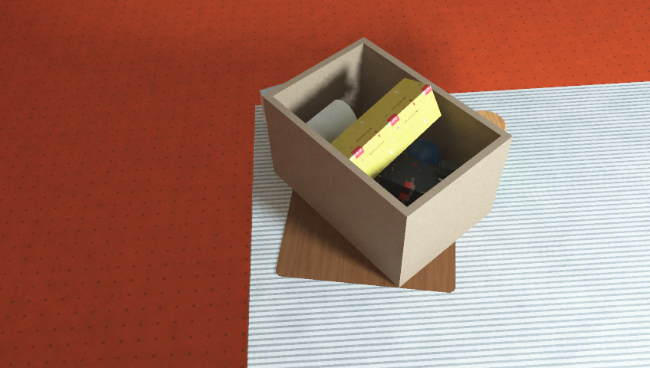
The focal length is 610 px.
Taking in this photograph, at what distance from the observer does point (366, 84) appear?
131.9 cm

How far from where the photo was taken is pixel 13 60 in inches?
103.16

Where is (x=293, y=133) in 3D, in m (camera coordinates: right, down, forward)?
(-0.057, -0.094, 1.132)

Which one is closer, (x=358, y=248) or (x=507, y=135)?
(x=507, y=135)

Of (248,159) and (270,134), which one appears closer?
(270,134)

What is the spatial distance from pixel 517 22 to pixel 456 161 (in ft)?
5.54

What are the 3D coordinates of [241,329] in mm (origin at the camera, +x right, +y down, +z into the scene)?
(-242, 423, 1789)

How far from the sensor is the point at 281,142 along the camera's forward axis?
120.3 cm

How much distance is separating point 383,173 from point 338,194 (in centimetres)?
9.6

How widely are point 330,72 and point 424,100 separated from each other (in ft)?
0.72

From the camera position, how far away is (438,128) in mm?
1200

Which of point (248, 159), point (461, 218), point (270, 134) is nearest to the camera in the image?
point (461, 218)

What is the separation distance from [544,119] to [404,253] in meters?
0.57

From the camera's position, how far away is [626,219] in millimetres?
1214

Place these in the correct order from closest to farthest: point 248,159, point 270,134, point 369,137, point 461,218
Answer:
point 369,137
point 461,218
point 270,134
point 248,159

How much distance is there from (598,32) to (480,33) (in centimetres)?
49.0

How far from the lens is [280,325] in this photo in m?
1.10

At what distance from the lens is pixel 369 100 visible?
1342mm

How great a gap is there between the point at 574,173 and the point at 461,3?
167.1 cm

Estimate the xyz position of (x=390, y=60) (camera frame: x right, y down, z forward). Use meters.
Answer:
(0.129, -0.242, 1.205)

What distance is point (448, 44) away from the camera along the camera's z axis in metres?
2.58

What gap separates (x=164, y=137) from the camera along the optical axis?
7.529 ft
